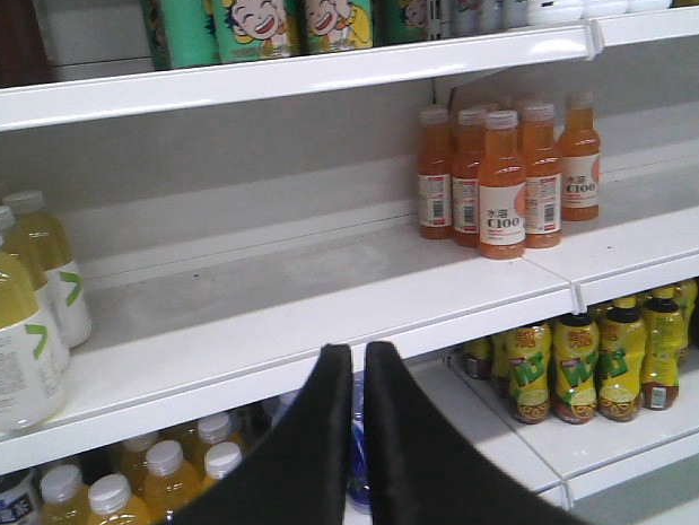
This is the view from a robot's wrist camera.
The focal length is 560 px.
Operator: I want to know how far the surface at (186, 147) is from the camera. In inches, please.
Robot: About 31.2 inches
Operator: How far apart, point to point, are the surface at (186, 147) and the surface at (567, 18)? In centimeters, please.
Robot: About 52.0 centimeters
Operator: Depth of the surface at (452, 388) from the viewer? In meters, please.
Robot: About 1.005 meters
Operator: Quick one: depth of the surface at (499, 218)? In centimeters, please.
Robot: About 74.8 centimeters
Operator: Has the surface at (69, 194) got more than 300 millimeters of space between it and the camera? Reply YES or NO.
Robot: YES
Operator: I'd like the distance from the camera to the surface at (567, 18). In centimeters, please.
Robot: About 65.3 centimeters
